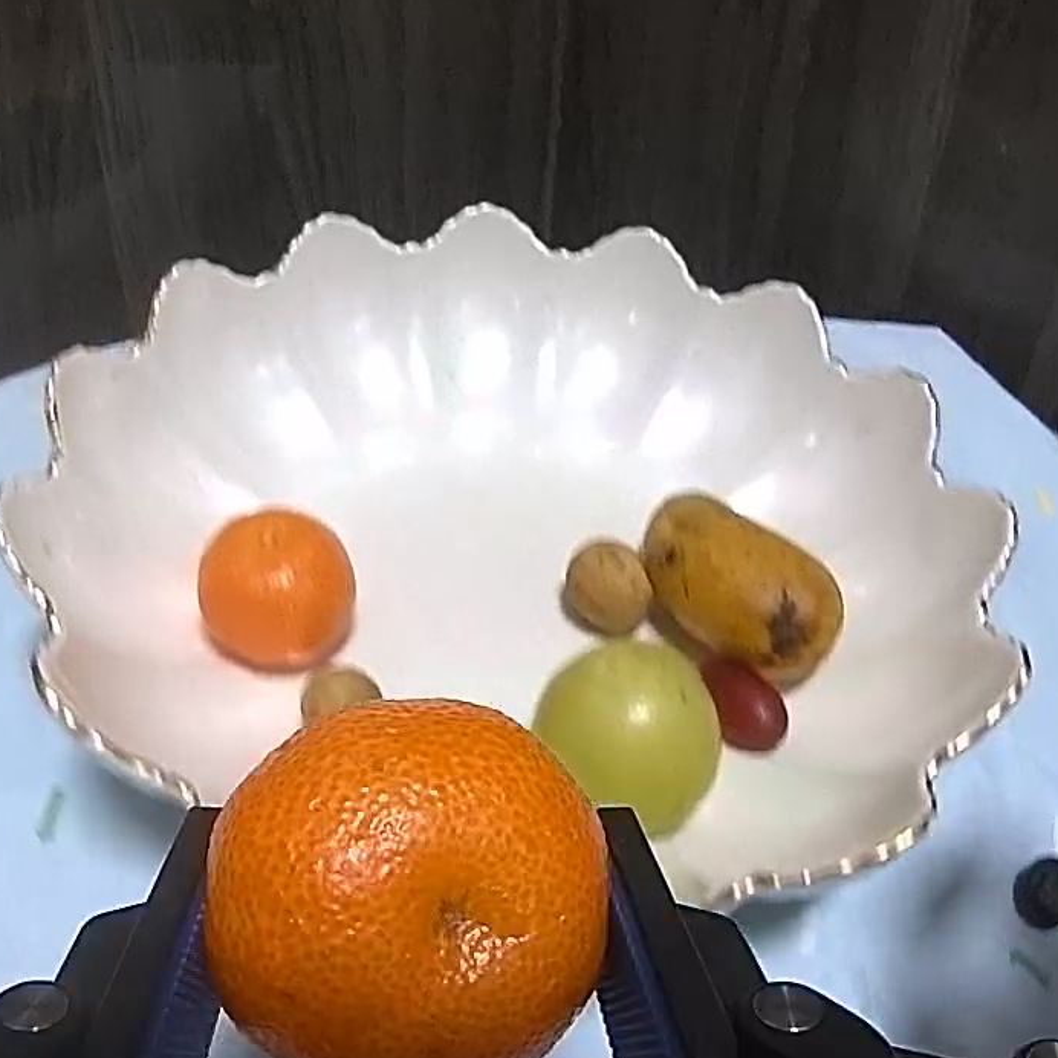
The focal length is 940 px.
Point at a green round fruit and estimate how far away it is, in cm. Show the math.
Position in the image: (627, 714)
Opposite edges: (572, 662), (704, 794)
Size in the image = √((704 − 572)² + (794 − 662)²) = 187 px
Real size ≈ 4.5 cm
Distance from the camera = focal length × real size ÷ size in the image = 940 × 4.5 ÷ 187 = 22.6 cm
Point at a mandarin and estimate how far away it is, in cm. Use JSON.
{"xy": [405, 873], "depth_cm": 8.8}
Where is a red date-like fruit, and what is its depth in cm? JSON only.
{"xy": [754, 714], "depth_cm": 24.3}
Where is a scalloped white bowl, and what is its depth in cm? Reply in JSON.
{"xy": [474, 396], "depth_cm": 34.8}
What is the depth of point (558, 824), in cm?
9.6
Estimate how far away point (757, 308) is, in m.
0.32
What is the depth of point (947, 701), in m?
0.21
